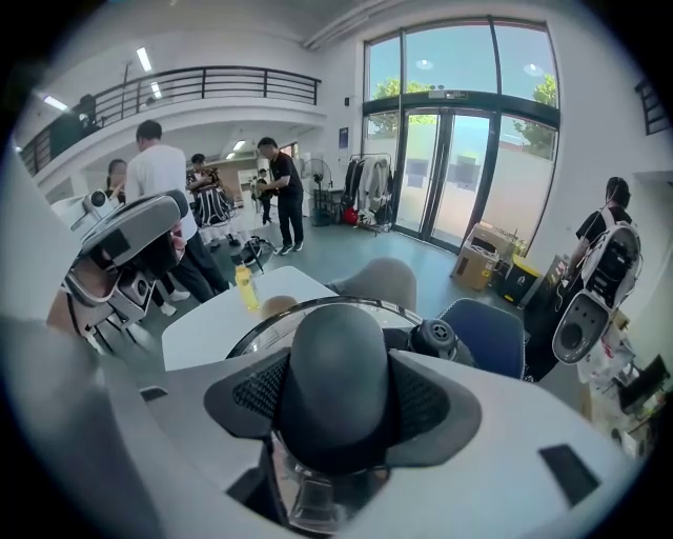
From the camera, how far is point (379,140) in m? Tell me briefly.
Measured from the camera, point (379,140) is 3.26 meters away.

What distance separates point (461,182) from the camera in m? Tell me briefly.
Point (461,182) appears at a camera distance of 2.42 meters.

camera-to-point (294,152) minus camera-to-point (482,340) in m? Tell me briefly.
From the viewpoint, point (294,152) is farther than point (482,340) by approximately 4.81 meters.

